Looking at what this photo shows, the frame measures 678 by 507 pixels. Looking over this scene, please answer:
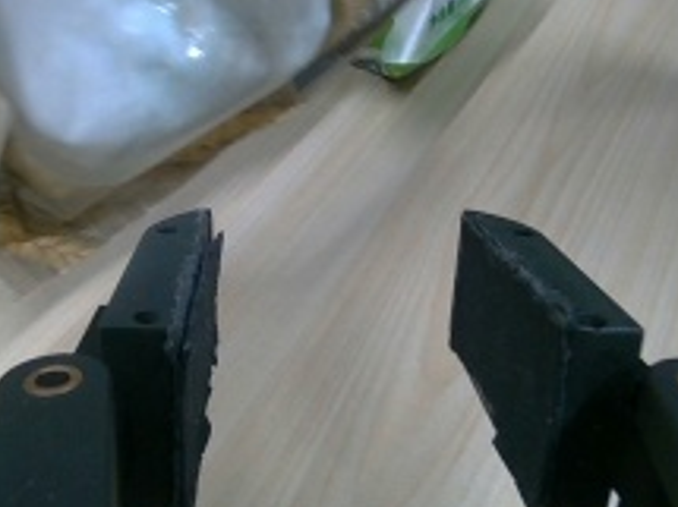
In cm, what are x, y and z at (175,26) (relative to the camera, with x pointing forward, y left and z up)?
(12.7, 3.1, 4.3)

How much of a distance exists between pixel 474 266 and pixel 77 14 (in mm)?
82

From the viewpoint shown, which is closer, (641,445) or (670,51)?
(641,445)

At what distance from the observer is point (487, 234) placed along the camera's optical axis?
0.097 meters

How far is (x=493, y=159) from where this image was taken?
0.243 meters

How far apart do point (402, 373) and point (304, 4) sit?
0.317ft

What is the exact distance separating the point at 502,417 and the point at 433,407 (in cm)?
8.8

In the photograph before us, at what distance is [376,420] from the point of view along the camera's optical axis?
175 mm

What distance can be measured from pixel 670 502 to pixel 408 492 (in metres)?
0.102

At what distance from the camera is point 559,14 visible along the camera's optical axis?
1.020ft

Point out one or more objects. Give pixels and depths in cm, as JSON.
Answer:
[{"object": "bag", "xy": [146, 1], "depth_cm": 12.4}]

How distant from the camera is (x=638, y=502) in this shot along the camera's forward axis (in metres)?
0.075

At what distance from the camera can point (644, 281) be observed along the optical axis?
0.701ft

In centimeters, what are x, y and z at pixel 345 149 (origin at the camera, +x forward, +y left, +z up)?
(23.9, -0.2, 3.6)

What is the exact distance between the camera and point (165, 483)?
0.250 feet

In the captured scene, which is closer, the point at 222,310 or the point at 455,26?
the point at 222,310

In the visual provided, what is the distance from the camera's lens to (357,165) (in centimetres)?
23.4

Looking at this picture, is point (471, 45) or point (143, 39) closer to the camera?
point (143, 39)
